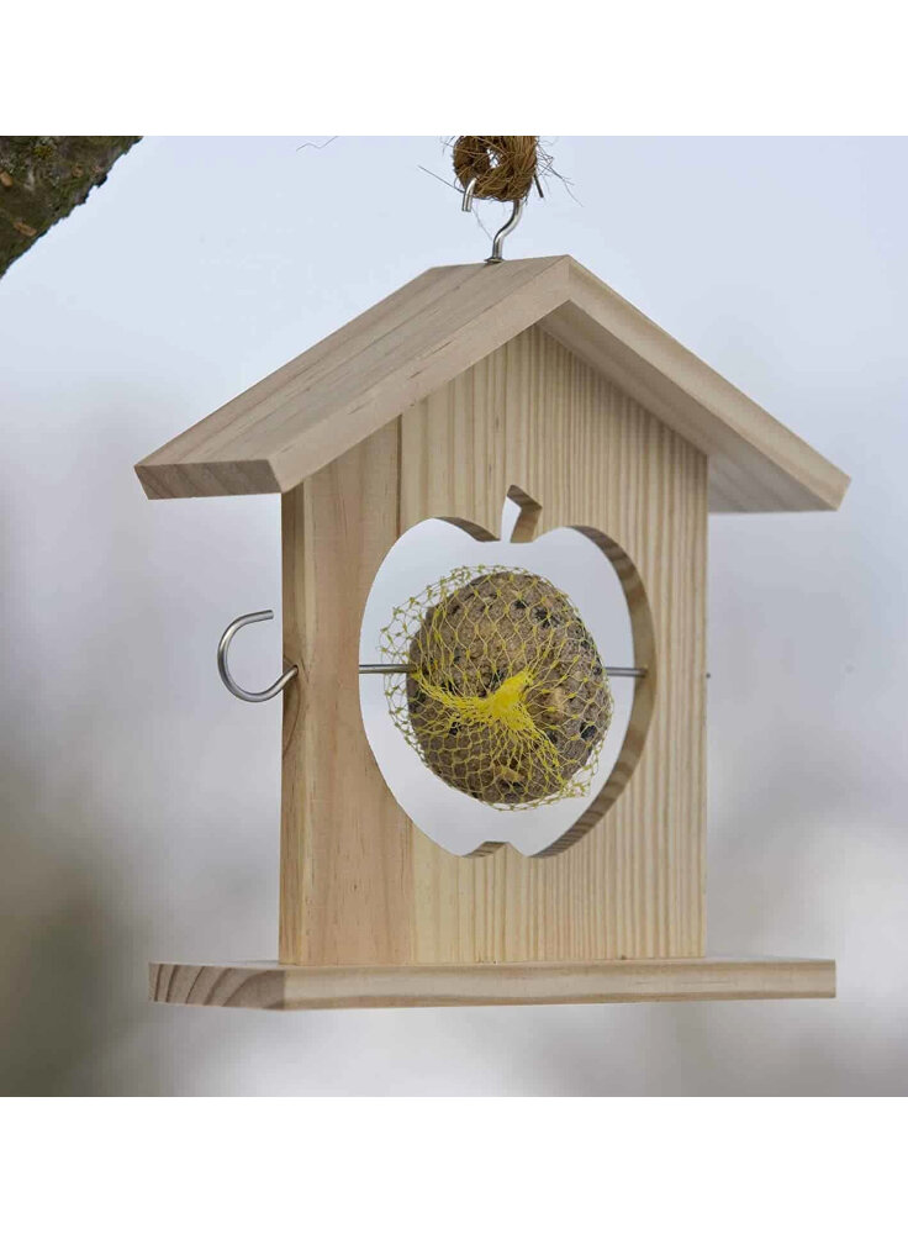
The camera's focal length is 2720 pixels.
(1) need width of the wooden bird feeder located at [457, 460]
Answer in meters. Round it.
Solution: 0.20 m
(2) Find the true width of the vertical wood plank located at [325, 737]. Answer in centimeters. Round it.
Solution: 12 cm
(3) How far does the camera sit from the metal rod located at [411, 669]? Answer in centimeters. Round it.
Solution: 76 cm
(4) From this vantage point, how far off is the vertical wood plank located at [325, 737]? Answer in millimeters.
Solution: 731 mm
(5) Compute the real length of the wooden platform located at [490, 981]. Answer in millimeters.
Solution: 183 mm
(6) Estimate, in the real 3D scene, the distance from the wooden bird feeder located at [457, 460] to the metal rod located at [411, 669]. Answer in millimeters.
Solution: 60 mm
